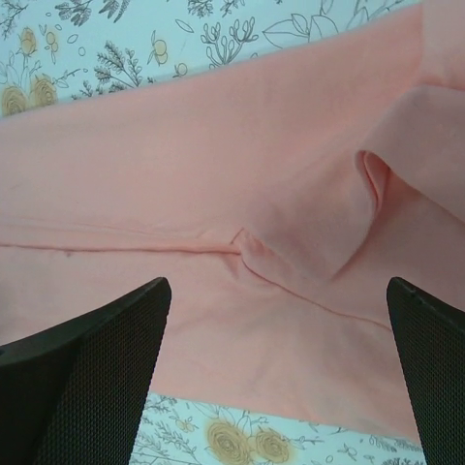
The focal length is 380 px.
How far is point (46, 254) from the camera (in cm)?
33.4
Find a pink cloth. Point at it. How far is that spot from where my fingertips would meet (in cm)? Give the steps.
Where the fingertips would meet: at (277, 285), depth ≈ 14.9 cm
Pink cloth: at (413, 145), depth ≈ 16.7 cm
Forward = object depth − fingertip depth = 16.7 − 14.9 = 1.8 cm
Right of the fingertips ≈ 5.9 cm
Down from the fingertips ≈ -5.9 cm
Straight-line distance = √(forward² + right² + down²) = √(1.8² + 5.9² + (-5.9)²) = 8.5 cm
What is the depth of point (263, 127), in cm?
20.9
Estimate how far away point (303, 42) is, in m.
0.187
